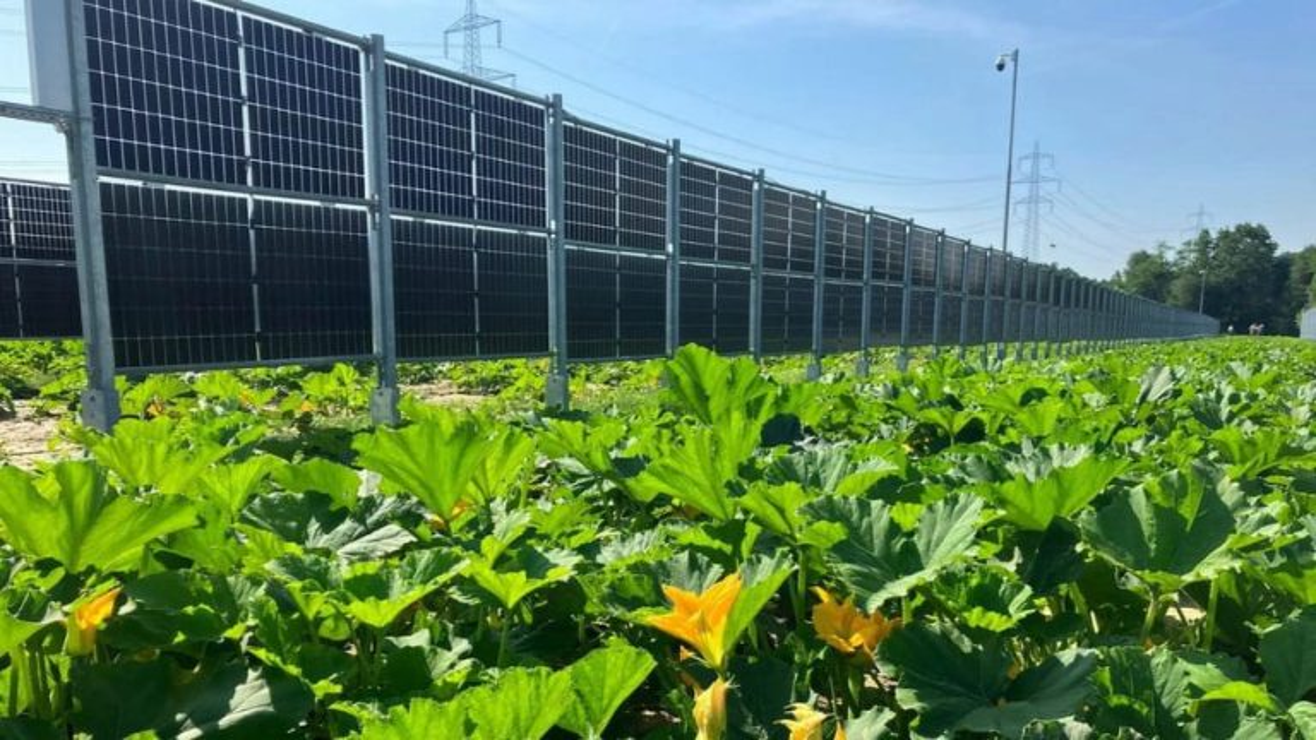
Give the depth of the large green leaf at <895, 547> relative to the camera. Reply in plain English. Its depth is about 7.7 ft.
